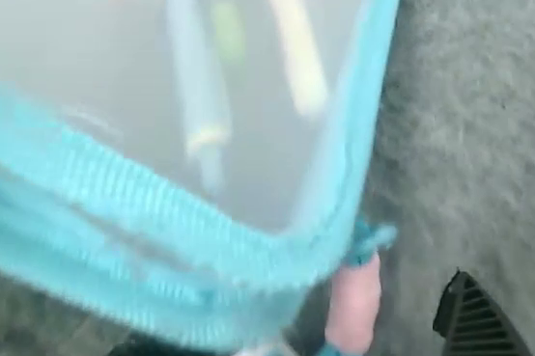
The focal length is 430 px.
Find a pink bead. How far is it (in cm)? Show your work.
Pixel: (356, 286)
Edges: (348, 353), (359, 267)
Size in pixels = √((359 − 348)² + (353 − 267)²) = 87 px
Real size ≈ 3.1 cm
Depth = focal length × real size / size in pixels = 430 × 3.1 / 87 = 15.3 cm
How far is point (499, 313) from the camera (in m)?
0.104
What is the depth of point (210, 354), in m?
0.099
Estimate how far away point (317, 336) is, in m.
0.163
